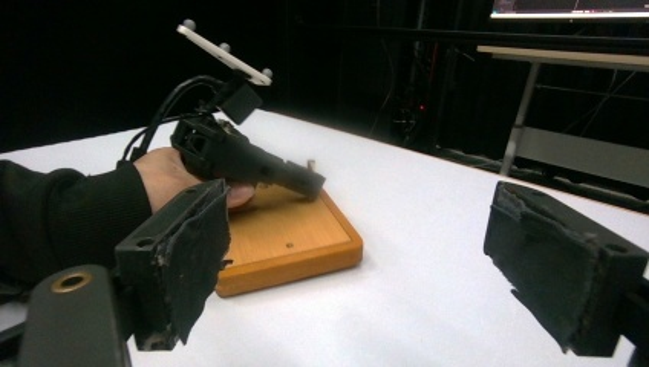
the spot at pixel (410,144) or the spot at pixel (470,51) in front: The spot at pixel (470,51)
the spot at pixel (458,80) z distance from camera: 1.91 metres
deeper object, the spot at pixel (55,156) vs the spot at pixel (591,23): The spot at pixel (591,23)
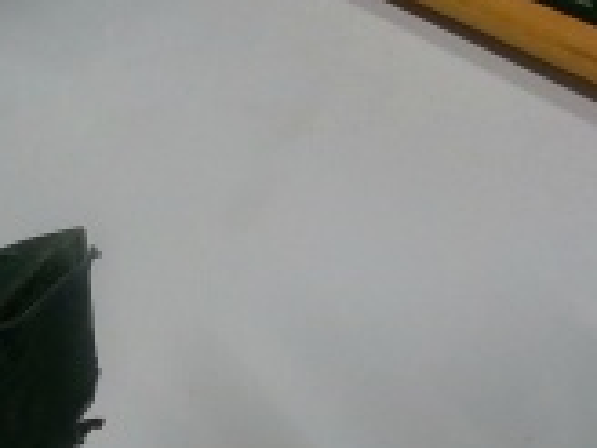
the spot at pixel (445,12) or the spot at pixel (489,409) in front: The spot at pixel (489,409)
the spot at pixel (471,180) z distance from camera: 0.21 metres
deeper object, the spot at pixel (333,282) vs the spot at pixel (438,1): The spot at pixel (438,1)
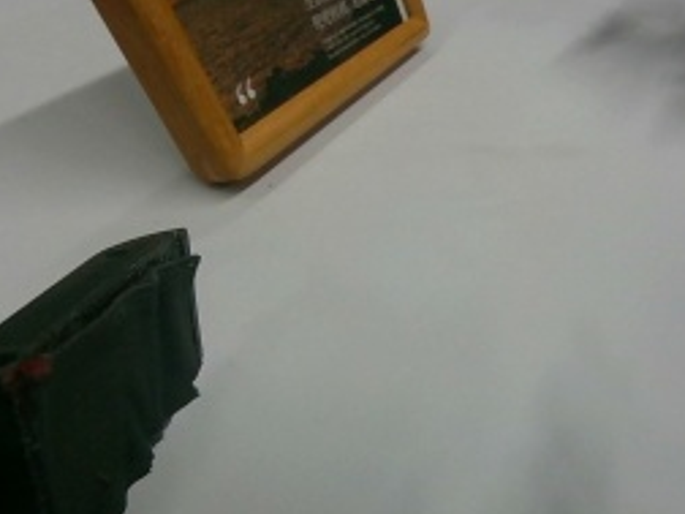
the spot at pixel (430,344) or the spot at pixel (419,148) in front: The spot at pixel (430,344)
the spot at pixel (458,267) z distance from camera: 0.20 metres
deeper object, the spot at pixel (338,199) vs the spot at pixel (398,338): The spot at pixel (338,199)
